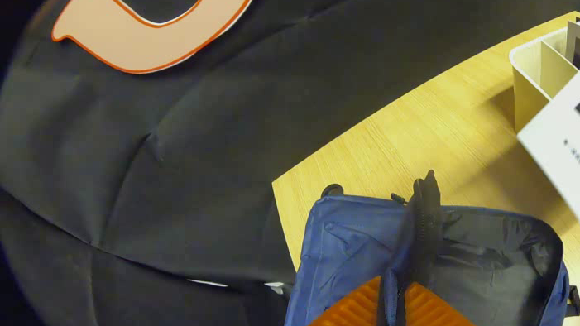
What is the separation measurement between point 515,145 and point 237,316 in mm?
782

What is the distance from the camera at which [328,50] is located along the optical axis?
1.417ft

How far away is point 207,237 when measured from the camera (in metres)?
0.617

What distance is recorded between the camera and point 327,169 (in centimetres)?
62.7

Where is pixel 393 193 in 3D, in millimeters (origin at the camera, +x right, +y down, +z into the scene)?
(199, 68, 482)

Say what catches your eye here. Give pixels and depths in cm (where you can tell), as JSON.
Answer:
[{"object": "desk", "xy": [458, 134], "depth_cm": 45.2}, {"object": "schoolbag", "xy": [434, 267]}]

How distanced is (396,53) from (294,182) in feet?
1.378

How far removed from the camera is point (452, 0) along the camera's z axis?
0.351 m

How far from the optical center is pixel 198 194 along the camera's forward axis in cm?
59.3

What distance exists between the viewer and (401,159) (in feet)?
1.681

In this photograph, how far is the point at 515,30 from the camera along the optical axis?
0.422 metres

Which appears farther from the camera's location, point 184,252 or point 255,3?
point 184,252

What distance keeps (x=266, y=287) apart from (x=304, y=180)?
0.387 m

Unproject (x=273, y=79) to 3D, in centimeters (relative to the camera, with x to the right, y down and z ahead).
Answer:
(-3.8, -16.9, 46.6)

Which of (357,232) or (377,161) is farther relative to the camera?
(377,161)

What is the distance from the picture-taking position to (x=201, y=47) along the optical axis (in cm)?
37.9

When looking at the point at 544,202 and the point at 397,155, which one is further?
the point at 397,155

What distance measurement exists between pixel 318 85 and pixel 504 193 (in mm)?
418
